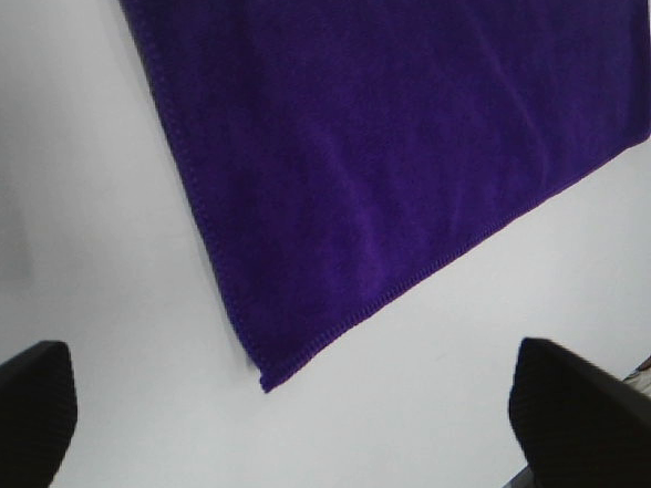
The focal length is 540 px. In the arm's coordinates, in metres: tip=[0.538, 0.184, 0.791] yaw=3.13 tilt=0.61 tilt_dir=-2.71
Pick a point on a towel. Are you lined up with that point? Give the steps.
Towel: pixel (357, 135)
Going straight down, the gripper lands at: (181, 312)
Gap right in the image ≈ 0.074 m
Gap up in the image ≈ 0.060 m
Image right, in the arm's axes = (cos(yaw), sin(yaw)) = (cos(3.13), sin(3.13)) = (-1.000, 0.012)
Image up, in the arm's axes = (-sin(yaw), cos(yaw)) = (-0.012, -1.000)
Move = gap right × image right + gap up × image up = 0.074 × (-1.000, 0.012) + 0.060 × (-0.012, -1.000) = (-0.075, -0.059) m
New position = tip + move = (0.538, 0.184) + (-0.075, -0.059) = (0.463, 0.125) m
Distance to move = √((-0.075)² + (-0.059)²) = 0.095 m
Lined up (within 0.02 m)? 0.095 ≥ 0.02, so no
